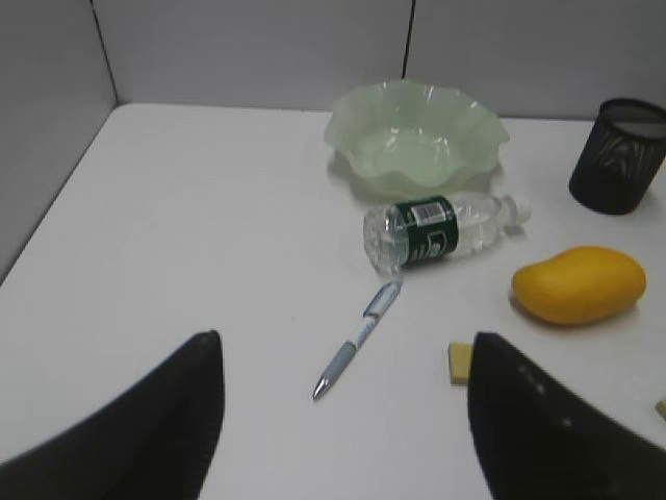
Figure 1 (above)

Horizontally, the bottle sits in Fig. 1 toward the right.
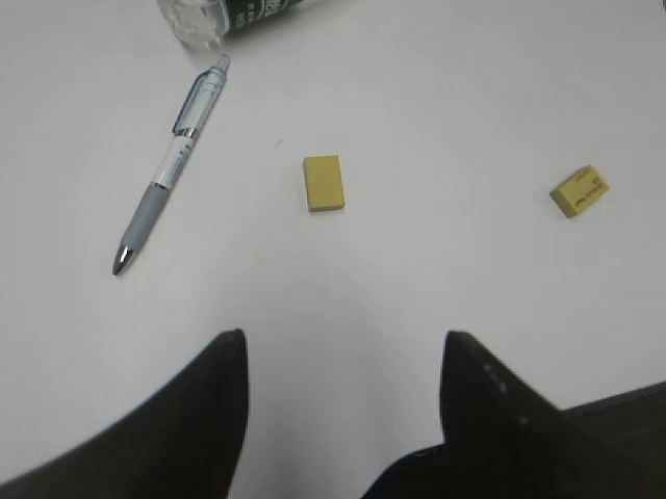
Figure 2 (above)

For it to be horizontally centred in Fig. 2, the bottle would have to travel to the right.
